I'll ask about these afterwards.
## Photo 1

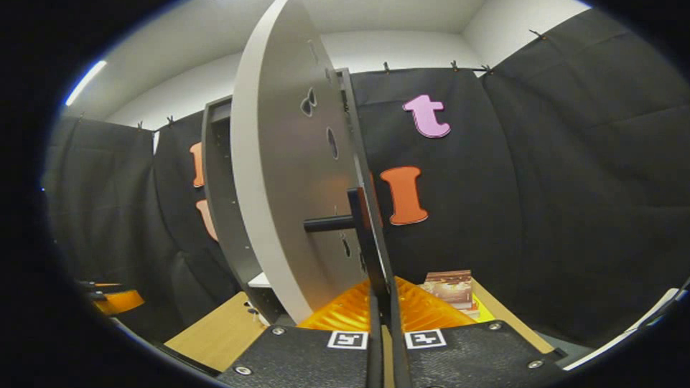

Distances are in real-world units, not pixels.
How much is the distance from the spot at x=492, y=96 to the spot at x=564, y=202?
About 29.7 inches, straight-line.
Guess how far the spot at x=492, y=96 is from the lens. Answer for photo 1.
The camera is 37.5 inches from the spot at x=492, y=96.
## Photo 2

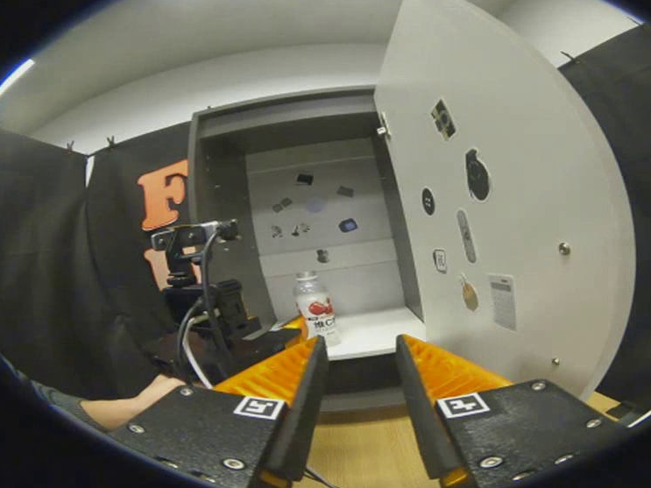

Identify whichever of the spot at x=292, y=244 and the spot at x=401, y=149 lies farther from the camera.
Looks like the spot at x=292, y=244.
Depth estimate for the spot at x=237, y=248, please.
Roughly 26.2 inches from the viewpoint.
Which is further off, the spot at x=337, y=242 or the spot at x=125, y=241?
The spot at x=125, y=241 is the more distant one.
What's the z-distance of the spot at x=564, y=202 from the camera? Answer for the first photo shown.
Roughly 26.1 inches.
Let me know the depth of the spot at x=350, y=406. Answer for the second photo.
Depth: 24.7 inches.
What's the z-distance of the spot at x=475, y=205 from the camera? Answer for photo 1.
The depth is 37.8 inches.
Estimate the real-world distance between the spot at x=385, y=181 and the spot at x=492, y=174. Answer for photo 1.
21.2 inches or so.
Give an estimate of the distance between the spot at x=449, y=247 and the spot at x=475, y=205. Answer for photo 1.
Looks like 10.5 inches.
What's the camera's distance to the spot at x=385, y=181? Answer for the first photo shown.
40.5 inches or so.
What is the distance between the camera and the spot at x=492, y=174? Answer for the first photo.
Somewhere near 37.2 inches.
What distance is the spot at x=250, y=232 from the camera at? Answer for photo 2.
That's 31.3 inches.
